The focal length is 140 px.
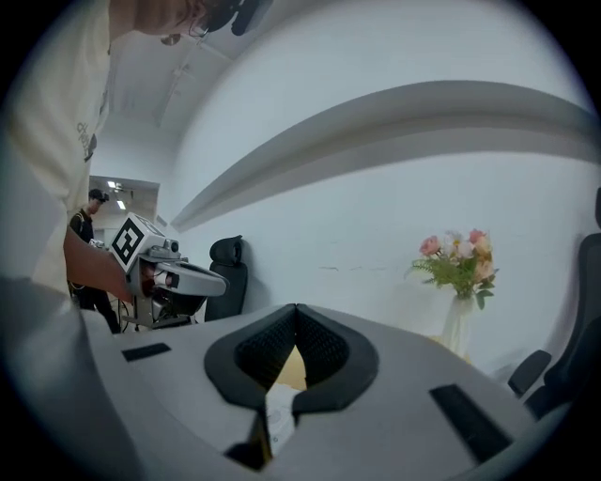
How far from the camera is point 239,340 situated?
5.5cm

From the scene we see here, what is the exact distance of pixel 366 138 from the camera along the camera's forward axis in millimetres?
433

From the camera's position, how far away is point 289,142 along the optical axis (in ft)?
1.65

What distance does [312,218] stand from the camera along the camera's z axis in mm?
570

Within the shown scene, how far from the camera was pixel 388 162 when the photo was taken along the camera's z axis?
0.40m

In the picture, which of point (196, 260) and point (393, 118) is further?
point (196, 260)

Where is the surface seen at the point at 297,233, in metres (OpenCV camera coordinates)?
(-0.012, -0.017, 0.612)

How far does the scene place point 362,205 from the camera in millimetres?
461

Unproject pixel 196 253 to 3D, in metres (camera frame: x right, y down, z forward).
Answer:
(-1.124, 0.173, 1.342)

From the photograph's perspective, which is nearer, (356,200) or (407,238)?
(407,238)

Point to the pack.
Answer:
[279, 412]

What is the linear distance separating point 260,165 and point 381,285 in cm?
74.5

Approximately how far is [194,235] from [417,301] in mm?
1853

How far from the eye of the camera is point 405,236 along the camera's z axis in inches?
15.31

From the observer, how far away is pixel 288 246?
63.9cm

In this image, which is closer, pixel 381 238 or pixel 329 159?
pixel 381 238

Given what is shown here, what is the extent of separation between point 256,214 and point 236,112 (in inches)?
25.15

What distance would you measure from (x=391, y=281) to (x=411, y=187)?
1.026 ft
